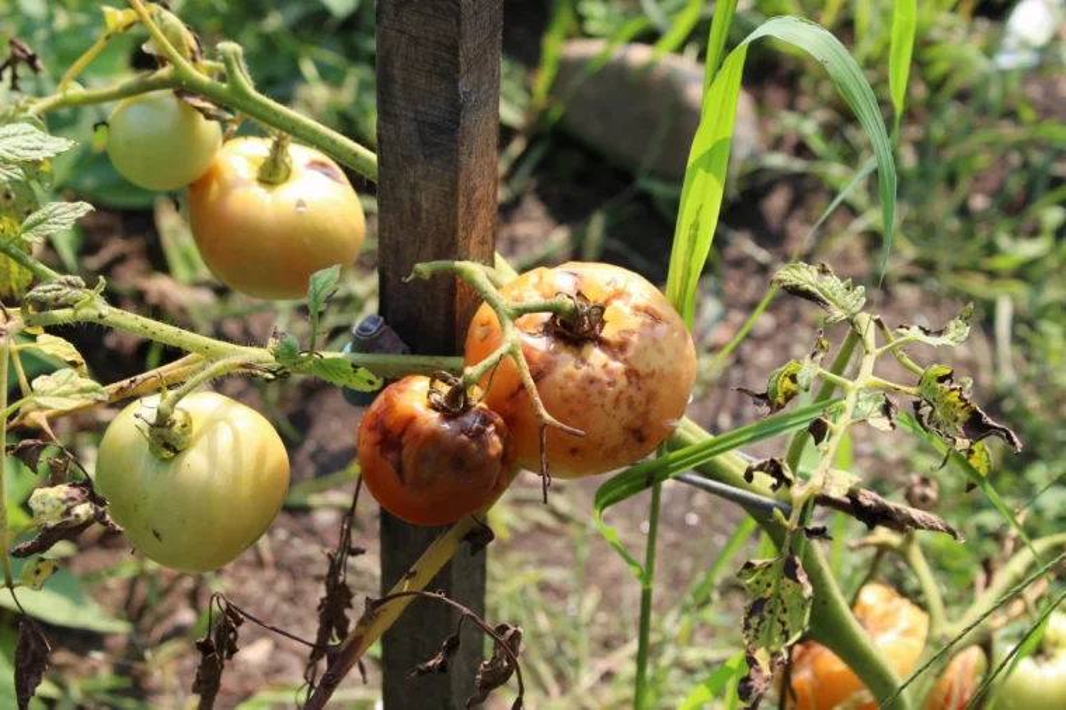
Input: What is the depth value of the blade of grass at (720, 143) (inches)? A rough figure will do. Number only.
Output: 23
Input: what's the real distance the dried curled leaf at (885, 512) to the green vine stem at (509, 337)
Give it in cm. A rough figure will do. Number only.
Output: 15
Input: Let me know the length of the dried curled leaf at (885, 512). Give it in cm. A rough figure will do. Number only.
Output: 5
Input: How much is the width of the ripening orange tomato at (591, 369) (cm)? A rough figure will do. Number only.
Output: 7
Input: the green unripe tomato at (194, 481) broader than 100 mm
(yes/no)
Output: no
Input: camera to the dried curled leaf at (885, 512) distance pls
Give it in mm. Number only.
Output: 568
